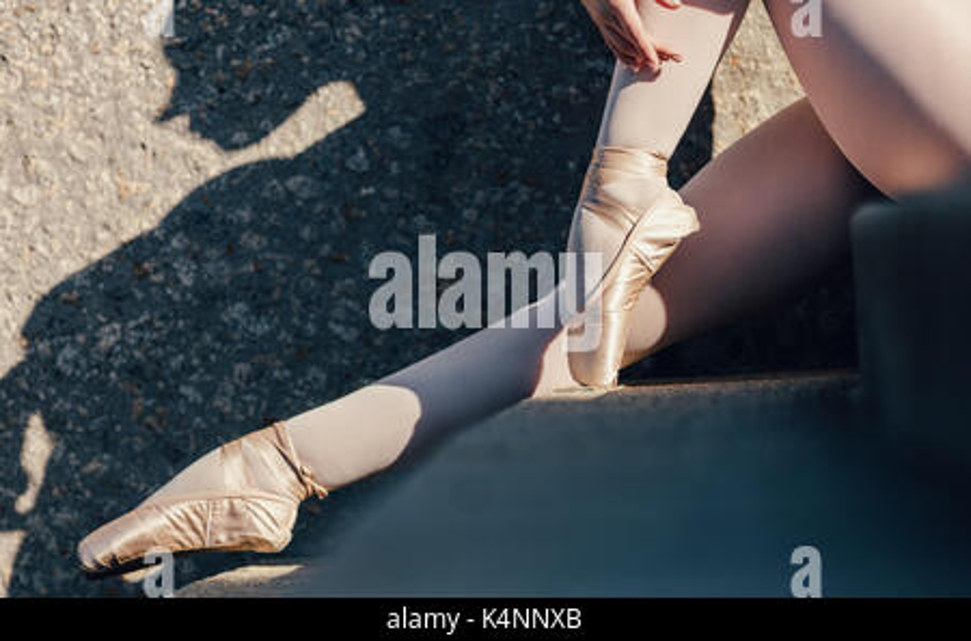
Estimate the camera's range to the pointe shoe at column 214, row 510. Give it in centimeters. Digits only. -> 146
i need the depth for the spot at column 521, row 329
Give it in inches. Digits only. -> 59
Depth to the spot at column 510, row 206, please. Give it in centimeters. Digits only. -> 171
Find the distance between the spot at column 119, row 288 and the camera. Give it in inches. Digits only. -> 66
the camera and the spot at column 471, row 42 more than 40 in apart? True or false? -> True.
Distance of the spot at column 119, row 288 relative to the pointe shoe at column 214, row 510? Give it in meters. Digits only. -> 0.35
